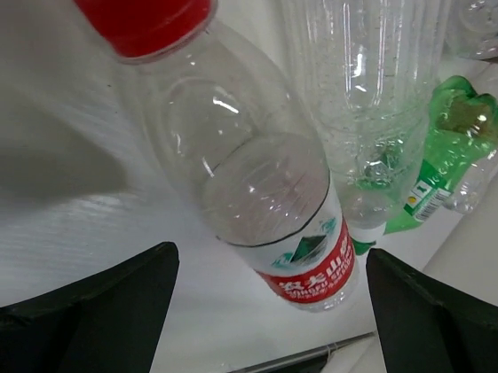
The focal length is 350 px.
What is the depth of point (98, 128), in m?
0.132
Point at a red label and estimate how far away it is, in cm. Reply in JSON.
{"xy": [318, 283], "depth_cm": 19.3}
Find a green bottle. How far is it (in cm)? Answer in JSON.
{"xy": [470, 124], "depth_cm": 24.3}
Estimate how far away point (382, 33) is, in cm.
21.0
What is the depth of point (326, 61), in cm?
19.3
